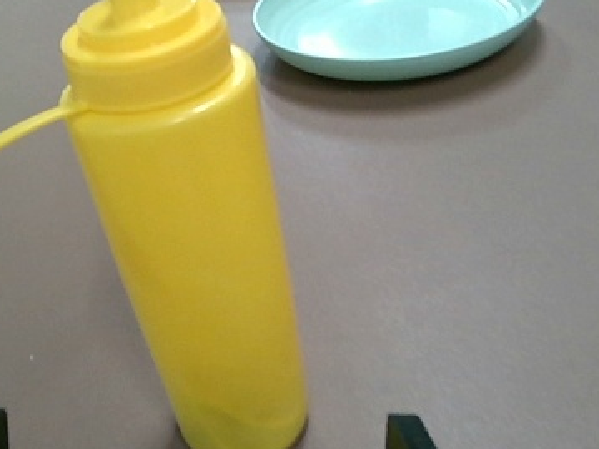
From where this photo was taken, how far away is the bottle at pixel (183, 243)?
15.1 cm

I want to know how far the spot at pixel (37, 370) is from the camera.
26.1 cm

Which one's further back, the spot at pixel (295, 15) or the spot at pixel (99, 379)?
the spot at pixel (295, 15)

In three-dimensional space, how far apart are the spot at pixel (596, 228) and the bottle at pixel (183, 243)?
20.5 cm

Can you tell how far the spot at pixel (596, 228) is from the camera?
28.6 cm

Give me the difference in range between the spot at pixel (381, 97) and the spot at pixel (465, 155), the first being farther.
5.7 cm

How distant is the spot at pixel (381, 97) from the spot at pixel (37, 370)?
25.0 cm

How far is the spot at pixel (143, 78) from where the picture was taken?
12.8 cm

